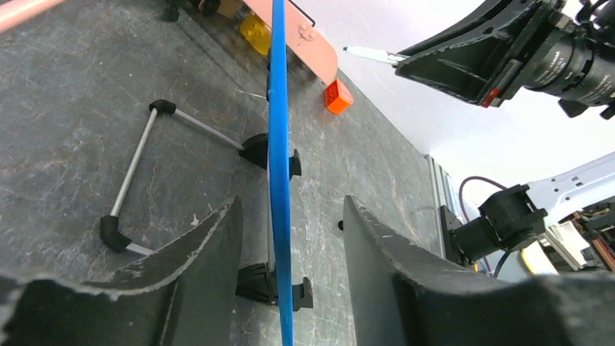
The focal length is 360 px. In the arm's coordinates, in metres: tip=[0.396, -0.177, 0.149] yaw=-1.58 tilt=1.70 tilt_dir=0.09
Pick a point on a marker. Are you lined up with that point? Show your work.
Marker: at (374, 54)
Where the gripper would land if it went straight down: (154, 325)
Gap right in the picture ≈ 0.075 m
Gap up in the picture ≈ 0.206 m
Picture right, in the arm's axes = (cos(yaw), sin(yaw)) = (cos(-1.58), sin(-1.58)) = (-0.009, -1.000)
Picture up, in the arm's axes = (-sin(yaw), cos(yaw)) = (1.000, -0.009)
Move = gap right * picture right + gap up * picture up = 0.075 * (-0.009, -1.000) + 0.206 * (1.000, -0.009) = (0.205, -0.077) m
Target = tip + move = (0.396, -0.177) + (0.205, -0.077) = (0.601, -0.254) m
Length of the move = sqrt(0.205^2 + (-0.077)^2) = 0.219 m
Lined up (within 0.02 m)? 0.219 >= 0.02, so no
